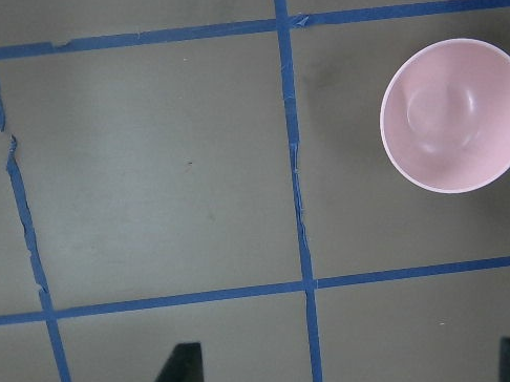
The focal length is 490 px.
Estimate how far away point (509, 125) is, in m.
0.392
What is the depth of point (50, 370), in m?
0.465
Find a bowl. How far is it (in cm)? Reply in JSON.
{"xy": [458, 115], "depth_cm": 42.4}
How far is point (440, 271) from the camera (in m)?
0.464
